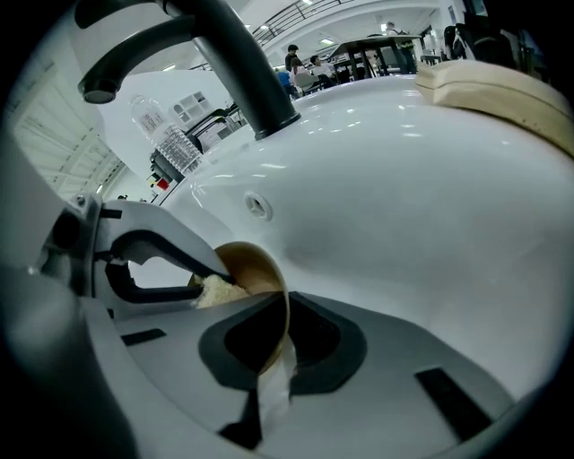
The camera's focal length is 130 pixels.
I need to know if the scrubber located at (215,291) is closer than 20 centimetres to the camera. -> yes
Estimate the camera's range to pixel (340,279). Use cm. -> It's roughly 9.6 centimetres from the lens.
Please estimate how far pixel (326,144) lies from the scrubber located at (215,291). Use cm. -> Around 11.3 centimetres, point to point.
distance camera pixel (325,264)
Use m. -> Close to 0.099 metres.
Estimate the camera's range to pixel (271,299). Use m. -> About 0.093 metres from the camera.
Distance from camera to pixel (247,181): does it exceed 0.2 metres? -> no
